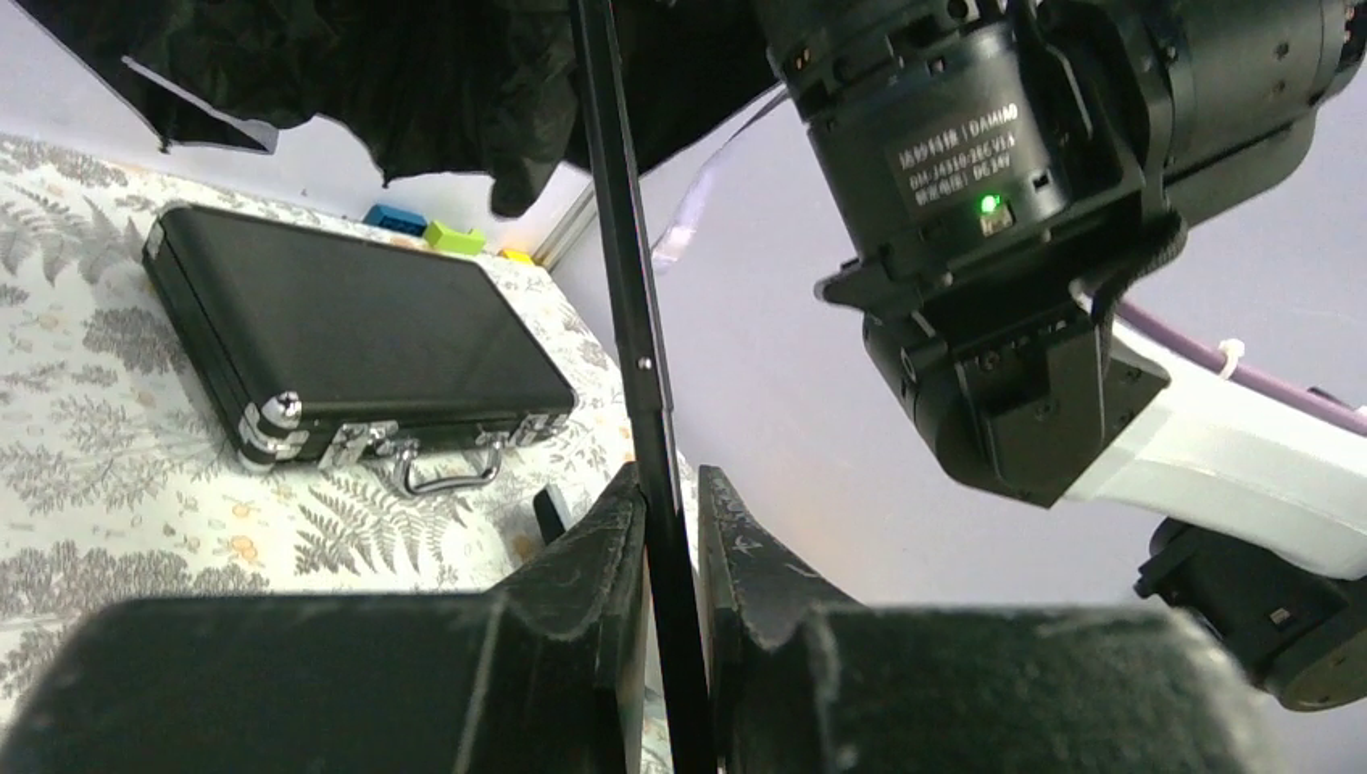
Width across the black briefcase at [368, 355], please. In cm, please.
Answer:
approx. 30.6 cm
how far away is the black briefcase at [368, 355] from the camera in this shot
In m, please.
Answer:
approx. 0.499 m
